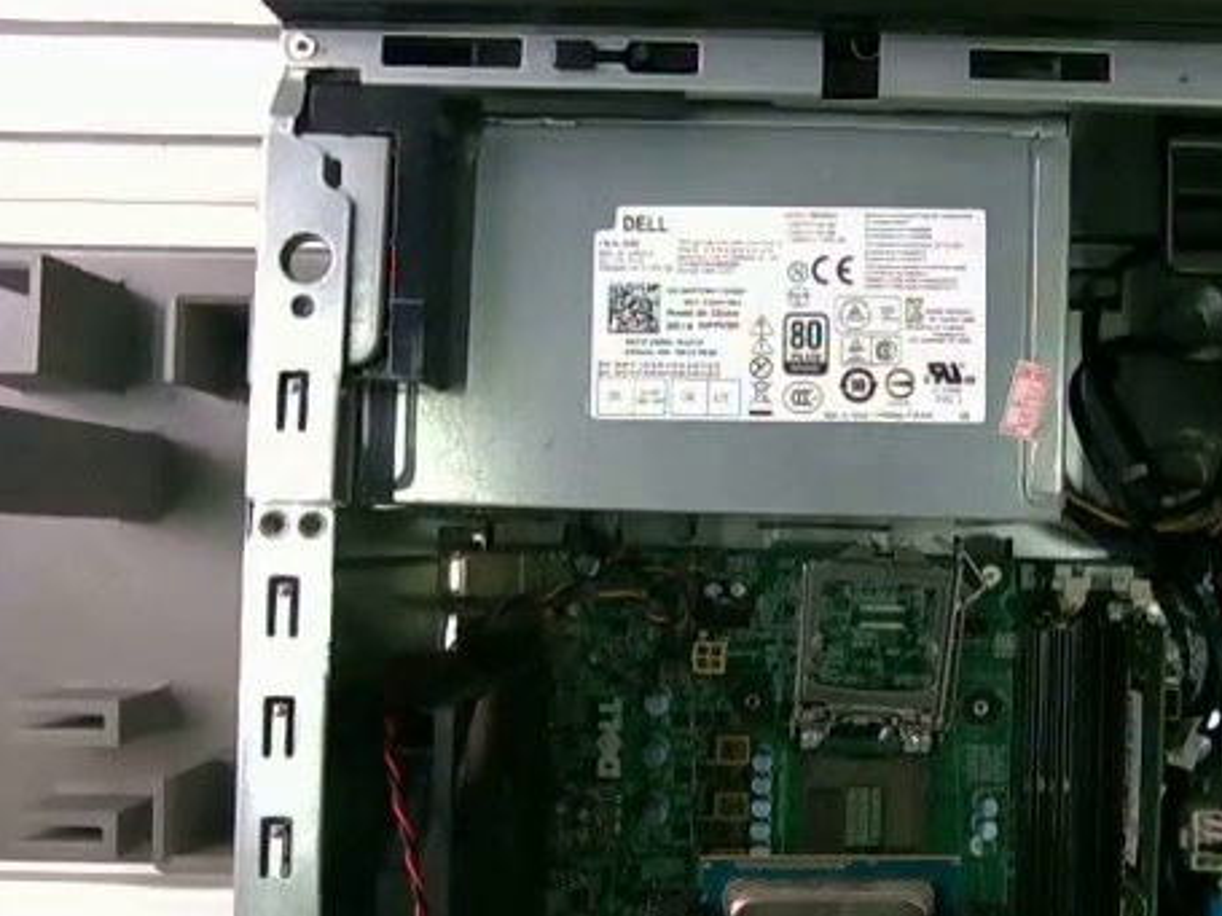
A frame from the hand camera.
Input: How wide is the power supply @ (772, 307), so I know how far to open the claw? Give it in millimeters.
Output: I'd estimate 77 mm.
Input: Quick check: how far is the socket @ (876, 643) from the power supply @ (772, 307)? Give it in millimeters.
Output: It comes to 165 mm.
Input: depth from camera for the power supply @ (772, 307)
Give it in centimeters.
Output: The camera is 20.9 cm from the power supply @ (772, 307).
